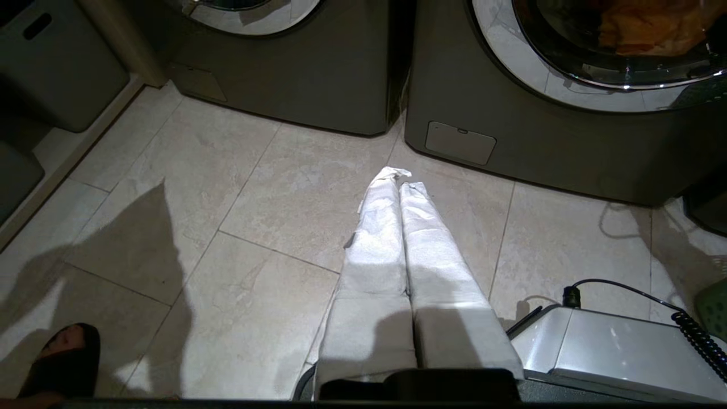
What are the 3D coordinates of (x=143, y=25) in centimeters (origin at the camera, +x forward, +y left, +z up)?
(109.3, 64.0, 54.1)

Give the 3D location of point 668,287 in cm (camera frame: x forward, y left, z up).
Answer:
(90.6, -75.2, -19.2)

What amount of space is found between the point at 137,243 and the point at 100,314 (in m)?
0.214

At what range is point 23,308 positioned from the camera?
106.3 centimetres

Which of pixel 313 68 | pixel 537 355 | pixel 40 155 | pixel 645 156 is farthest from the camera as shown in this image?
pixel 40 155

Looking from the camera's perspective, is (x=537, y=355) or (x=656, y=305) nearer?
(x=537, y=355)

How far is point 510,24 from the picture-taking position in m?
0.652

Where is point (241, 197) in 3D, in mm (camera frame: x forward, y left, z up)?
(1151, 369, 37)

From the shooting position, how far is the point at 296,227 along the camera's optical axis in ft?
3.524

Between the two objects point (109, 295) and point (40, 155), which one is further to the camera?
point (40, 155)

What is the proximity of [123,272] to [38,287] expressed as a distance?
26.0 cm

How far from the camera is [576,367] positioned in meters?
0.563

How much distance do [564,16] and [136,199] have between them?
49.84 inches

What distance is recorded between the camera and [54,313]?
104.7 centimetres

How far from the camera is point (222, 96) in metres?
1.267

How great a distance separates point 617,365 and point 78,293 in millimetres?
1302

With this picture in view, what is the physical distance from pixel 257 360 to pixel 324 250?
32.1cm

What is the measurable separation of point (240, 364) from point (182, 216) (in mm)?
496

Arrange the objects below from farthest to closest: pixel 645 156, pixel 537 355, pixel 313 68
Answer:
pixel 313 68, pixel 645 156, pixel 537 355

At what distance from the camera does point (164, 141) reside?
1.308 metres

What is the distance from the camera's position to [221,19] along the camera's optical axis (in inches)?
36.36

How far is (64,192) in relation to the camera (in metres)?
1.252

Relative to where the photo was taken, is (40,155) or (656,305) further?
(40,155)
